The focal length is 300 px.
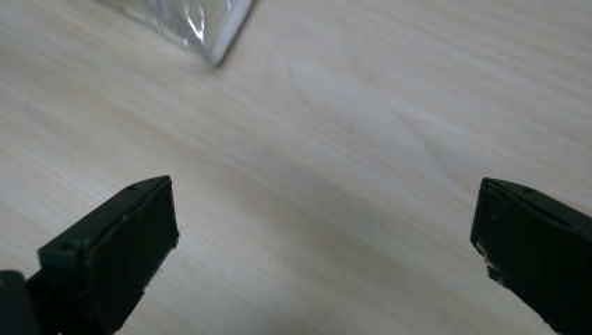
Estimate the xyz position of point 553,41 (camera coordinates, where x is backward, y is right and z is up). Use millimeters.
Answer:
(-170, 145, 71)

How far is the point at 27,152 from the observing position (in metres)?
0.184

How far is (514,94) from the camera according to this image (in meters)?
0.167

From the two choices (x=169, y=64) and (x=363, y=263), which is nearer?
(x=363, y=263)

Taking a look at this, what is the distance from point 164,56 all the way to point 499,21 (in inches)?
7.85

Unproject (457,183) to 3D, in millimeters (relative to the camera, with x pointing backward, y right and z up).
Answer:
(-162, 87, -9)

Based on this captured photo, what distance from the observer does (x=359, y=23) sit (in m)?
0.180

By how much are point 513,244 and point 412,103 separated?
11.1cm

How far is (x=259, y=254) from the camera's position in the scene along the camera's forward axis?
6.47 inches

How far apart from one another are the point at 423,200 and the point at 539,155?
0.066 m

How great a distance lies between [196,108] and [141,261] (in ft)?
0.408

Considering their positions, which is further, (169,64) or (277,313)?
(169,64)

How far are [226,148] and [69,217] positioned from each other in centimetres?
10.1

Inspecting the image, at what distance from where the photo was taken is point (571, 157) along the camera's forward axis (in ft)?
0.525

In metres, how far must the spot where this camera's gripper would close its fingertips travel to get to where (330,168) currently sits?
0.057

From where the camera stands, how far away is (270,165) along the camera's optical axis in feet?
0.561

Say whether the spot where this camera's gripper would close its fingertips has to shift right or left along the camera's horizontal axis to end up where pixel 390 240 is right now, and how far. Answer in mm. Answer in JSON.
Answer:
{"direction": "right", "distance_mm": 41}

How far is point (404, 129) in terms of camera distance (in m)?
0.168

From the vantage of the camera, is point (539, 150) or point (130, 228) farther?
point (539, 150)

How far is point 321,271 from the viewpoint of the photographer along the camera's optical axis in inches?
6.33

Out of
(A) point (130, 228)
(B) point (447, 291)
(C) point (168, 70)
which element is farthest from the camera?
(C) point (168, 70)

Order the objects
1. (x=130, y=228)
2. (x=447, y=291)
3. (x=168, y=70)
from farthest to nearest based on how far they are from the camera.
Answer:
(x=168, y=70), (x=447, y=291), (x=130, y=228)

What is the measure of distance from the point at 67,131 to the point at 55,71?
4.2cm

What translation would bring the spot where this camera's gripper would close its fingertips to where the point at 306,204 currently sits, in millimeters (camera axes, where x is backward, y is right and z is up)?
(-54, -3, -14)

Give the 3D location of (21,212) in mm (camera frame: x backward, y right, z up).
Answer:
(-178, -162, -27)

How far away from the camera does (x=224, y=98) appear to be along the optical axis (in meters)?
0.179

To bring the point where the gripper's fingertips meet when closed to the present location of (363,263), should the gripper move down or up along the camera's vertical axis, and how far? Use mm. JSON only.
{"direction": "down", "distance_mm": 44}
